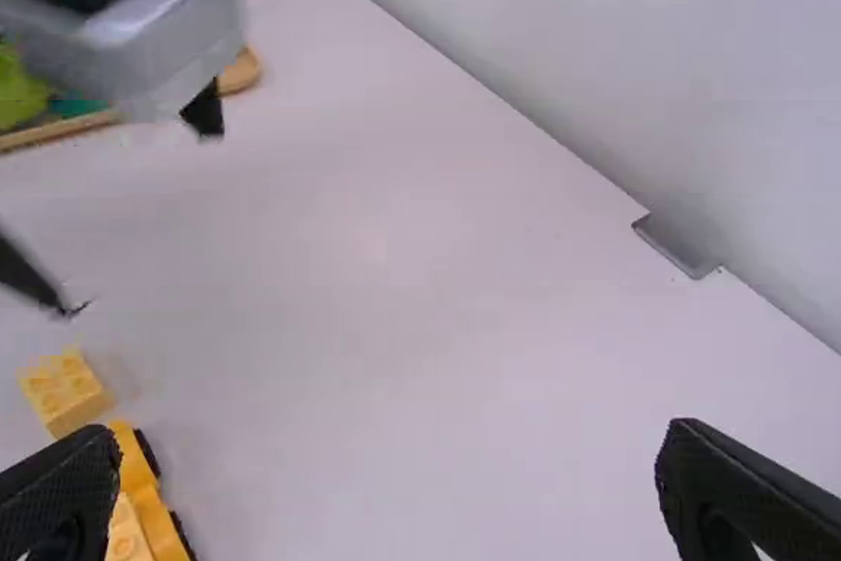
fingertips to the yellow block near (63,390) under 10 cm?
No
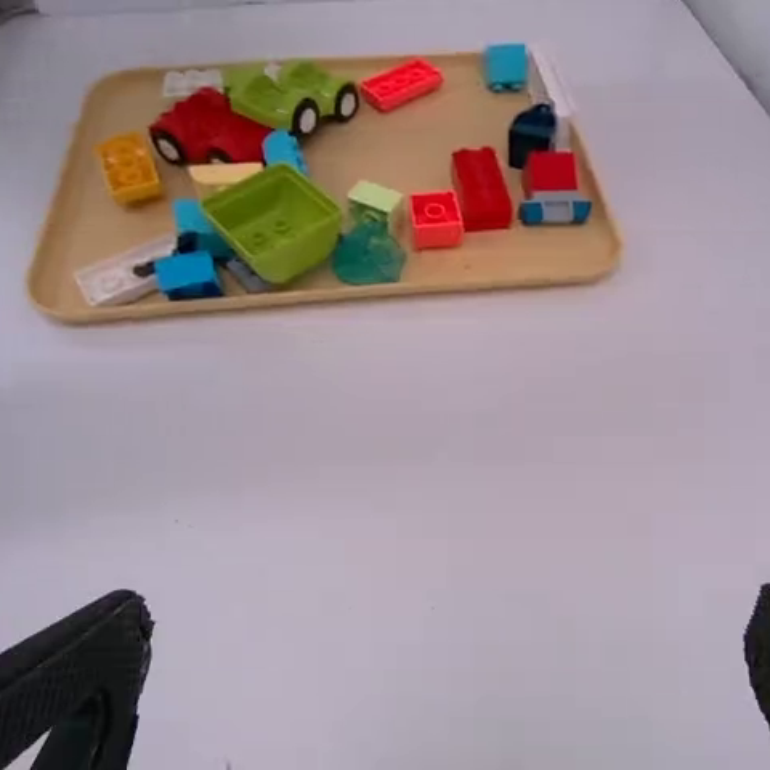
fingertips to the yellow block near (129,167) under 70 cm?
Yes
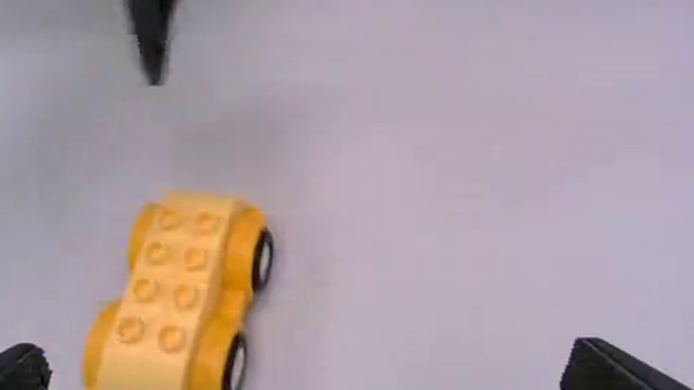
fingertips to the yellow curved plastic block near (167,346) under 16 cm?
Yes
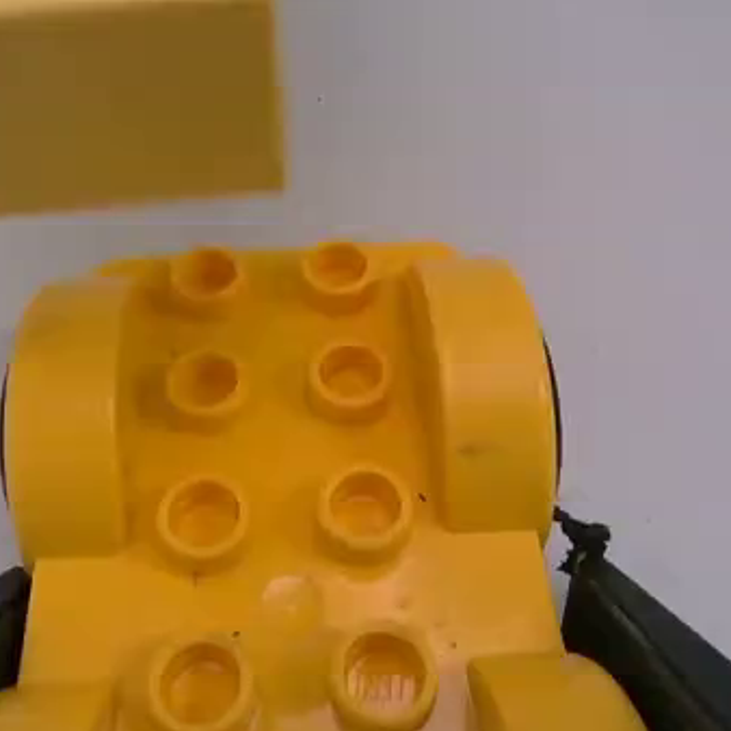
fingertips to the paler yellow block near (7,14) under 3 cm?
No
